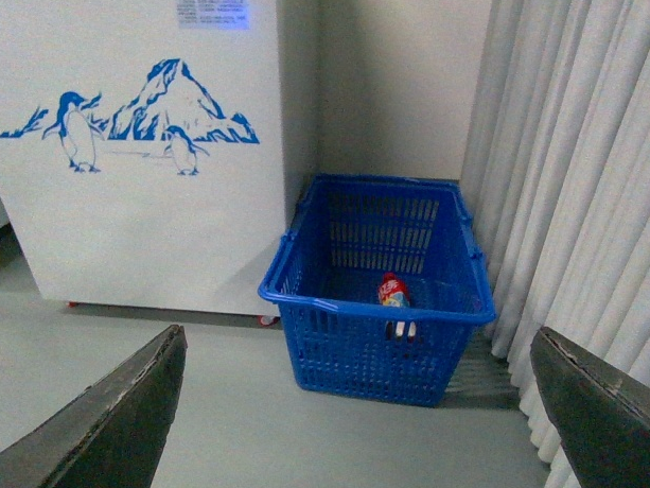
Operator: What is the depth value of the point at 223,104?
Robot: Looks like 63.9 centimetres.
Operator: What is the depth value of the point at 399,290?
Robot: Looks like 87.6 centimetres.
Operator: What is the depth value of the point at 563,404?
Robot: Looks like 8.9 centimetres.
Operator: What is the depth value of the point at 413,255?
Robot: Looks like 100.5 centimetres.
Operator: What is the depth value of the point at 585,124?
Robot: Looks like 52.4 centimetres.
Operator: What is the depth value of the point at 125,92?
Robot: Looks like 63.6 centimetres.
